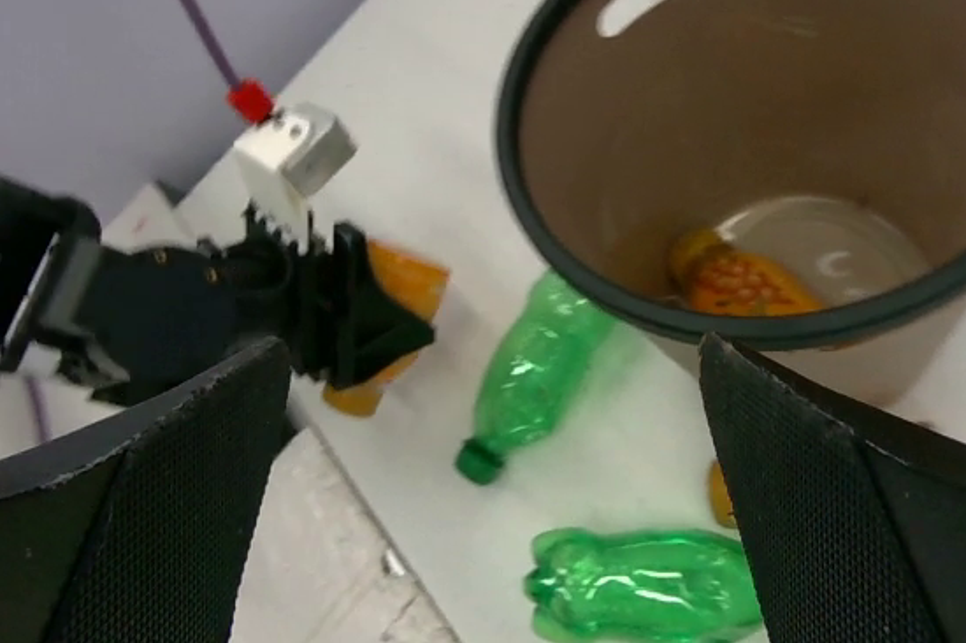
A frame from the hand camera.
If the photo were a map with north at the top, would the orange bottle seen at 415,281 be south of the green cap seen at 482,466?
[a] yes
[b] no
[b]
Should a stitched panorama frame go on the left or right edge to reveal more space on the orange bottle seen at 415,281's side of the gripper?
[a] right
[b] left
[b]
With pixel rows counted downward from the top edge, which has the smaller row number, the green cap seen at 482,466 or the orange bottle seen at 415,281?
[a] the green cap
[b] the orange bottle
[b]
